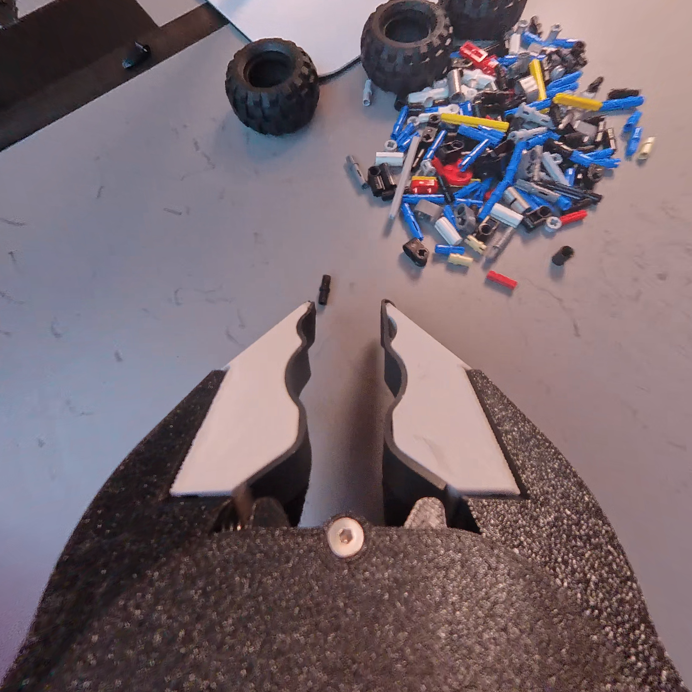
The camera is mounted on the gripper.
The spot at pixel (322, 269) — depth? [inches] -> 6.9 in
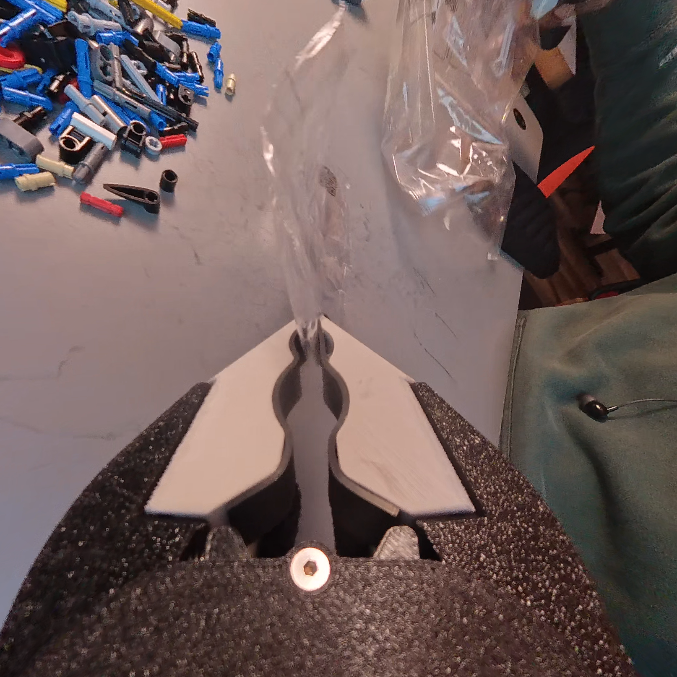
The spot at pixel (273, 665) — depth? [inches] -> 1.6 in
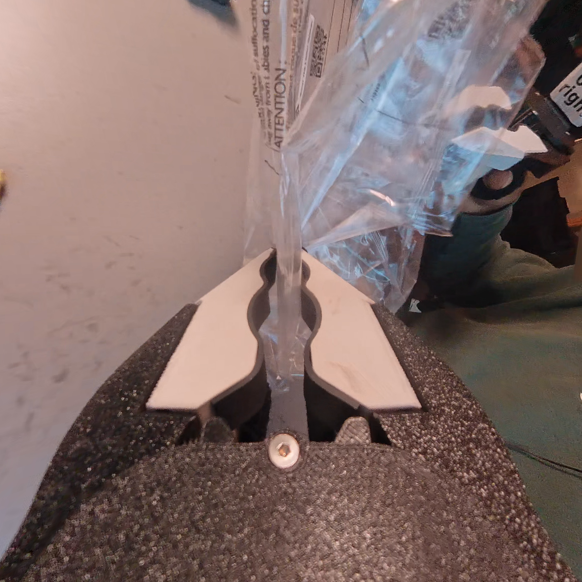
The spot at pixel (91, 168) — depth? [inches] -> 5.1 in
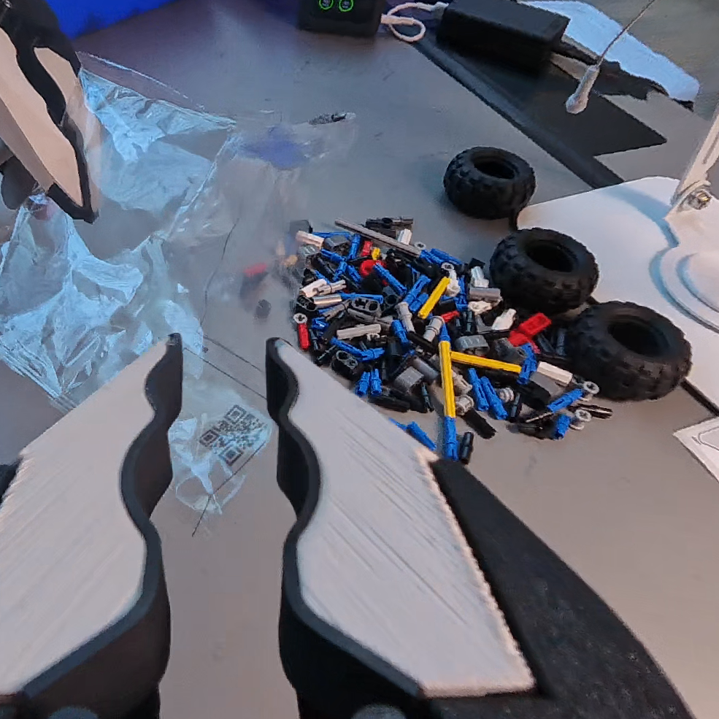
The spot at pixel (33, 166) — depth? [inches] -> 8.3 in
